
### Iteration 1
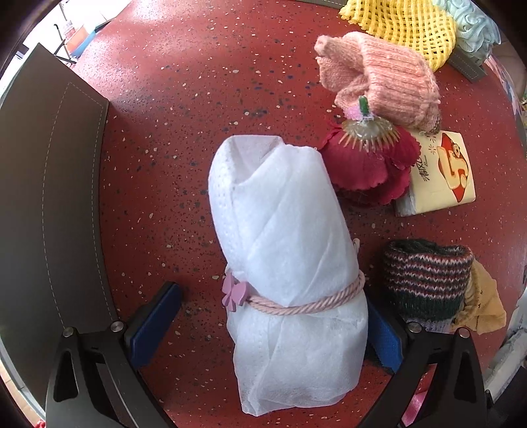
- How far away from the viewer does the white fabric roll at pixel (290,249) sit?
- 62 millimetres

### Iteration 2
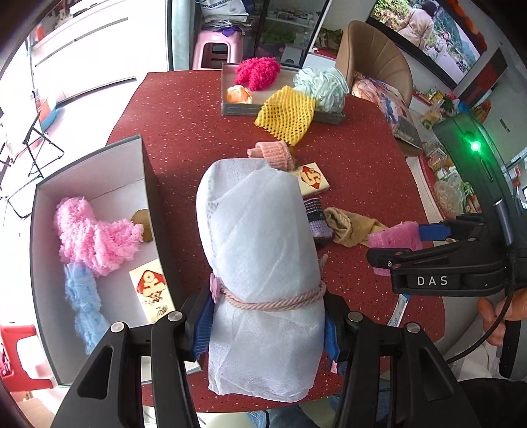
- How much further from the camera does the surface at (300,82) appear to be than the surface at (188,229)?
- 85 millimetres
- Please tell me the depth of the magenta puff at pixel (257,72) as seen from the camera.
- 369 millimetres
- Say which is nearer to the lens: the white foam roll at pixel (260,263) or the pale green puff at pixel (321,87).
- the white foam roll

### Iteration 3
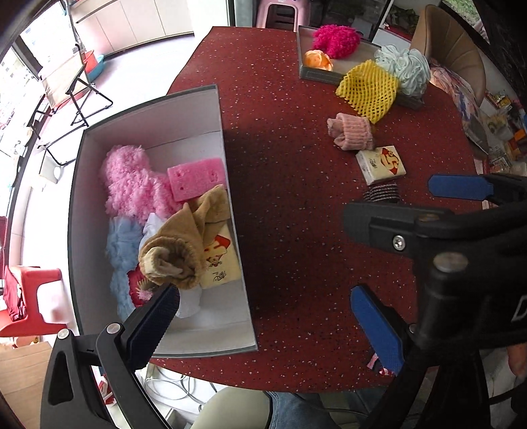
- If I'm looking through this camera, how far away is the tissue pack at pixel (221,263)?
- 231 millimetres
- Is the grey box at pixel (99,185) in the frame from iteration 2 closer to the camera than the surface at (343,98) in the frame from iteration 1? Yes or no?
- no
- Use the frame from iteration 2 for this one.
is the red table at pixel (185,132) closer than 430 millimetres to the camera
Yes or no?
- yes

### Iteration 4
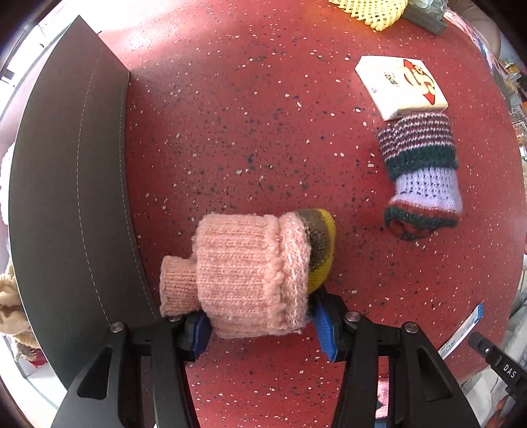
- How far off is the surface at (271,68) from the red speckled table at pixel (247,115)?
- 39 millimetres
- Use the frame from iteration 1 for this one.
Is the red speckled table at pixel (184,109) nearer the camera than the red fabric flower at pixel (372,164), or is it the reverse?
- the red fabric flower
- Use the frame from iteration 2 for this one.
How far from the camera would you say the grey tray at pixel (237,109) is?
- 360 millimetres
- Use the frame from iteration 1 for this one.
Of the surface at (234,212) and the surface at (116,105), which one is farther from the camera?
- the surface at (116,105)
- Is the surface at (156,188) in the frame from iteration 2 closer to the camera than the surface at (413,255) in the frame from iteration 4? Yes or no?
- no
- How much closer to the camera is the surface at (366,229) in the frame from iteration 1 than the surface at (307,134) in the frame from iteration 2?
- 290 millimetres
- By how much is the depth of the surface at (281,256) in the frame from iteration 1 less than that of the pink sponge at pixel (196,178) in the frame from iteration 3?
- 169 millimetres
